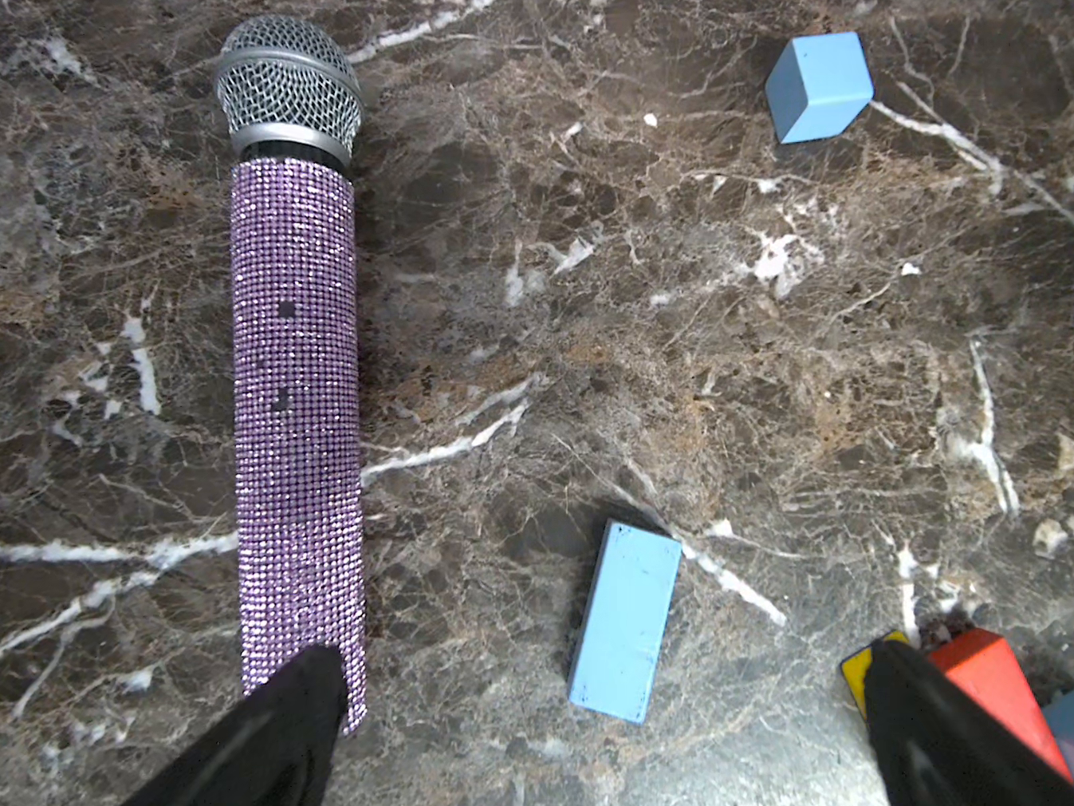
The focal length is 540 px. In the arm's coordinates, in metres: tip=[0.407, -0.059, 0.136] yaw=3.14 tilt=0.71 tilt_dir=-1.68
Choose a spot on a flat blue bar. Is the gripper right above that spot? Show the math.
Flat blue bar: at (623, 621)
Going straight down, the gripper lands at: (569, 572)
Error right in the image ≈ 0.019 m
Error up in the image ≈ -0.014 m
Image right, in the arm's axes = (cos(yaw), sin(yaw)) = (cos(3.14), sin(3.14)) = (-1.000, 0.002)
Image up, in the arm's axes = (-sin(yaw), cos(yaw)) = (-0.002, -1.000)
Move = error right × image right + error up × image up = 0.019 × (-1.000, 0.002) + (-0.014) × (-0.002, -1.000) = (-0.019, 0.014) m
New position = tip + move = (0.407, -0.059) + (-0.019, 0.014) = (0.388, -0.045) m
Length of the move = √((-0.019)² + 0.014²) = 0.024 m
Lined up (within 0.02 m)? 0.024 ≥ 0.02, so no
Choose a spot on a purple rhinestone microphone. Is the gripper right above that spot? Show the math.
Purple rhinestone microphone: at (297, 393)
Going straight down, the gripper lands at: (569, 572)
Error right in the image ≈ -0.091 m
Error up in the image ≈ 0.058 m
Image right, in the arm's axes = (cos(yaw), sin(yaw)) = (cos(3.14), sin(3.14)) = (-1.000, 0.002)
Image up, in the arm's axes = (-sin(yaw), cos(yaw)) = (-0.002, -1.000)
Move = error right × image right + error up × image up = -0.091 × (-1.000, 0.002) + 0.058 × (-0.002, -1.000) = (0.091, -0.058) m
New position = tip + move = (0.407, -0.059) + (0.091, -0.058) = (0.498, -0.117) m
Length of the move = √(0.091² + (-0.058)²) = 0.108 m
Lined up (within 0.02 m)? 0.108 ≥ 0.02, so no
